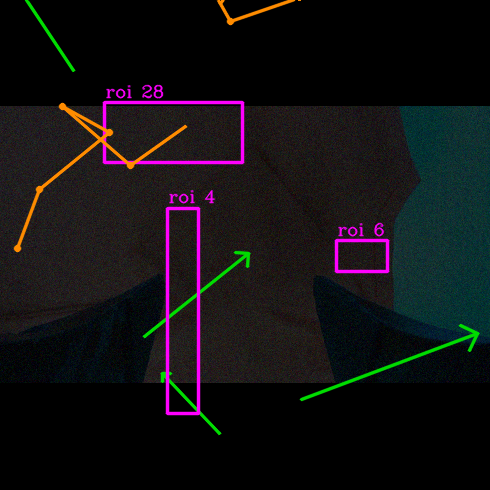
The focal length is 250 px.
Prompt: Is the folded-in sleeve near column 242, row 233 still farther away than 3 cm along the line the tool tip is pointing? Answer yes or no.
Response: Yes.

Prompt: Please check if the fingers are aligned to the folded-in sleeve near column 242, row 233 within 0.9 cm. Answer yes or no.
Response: No.

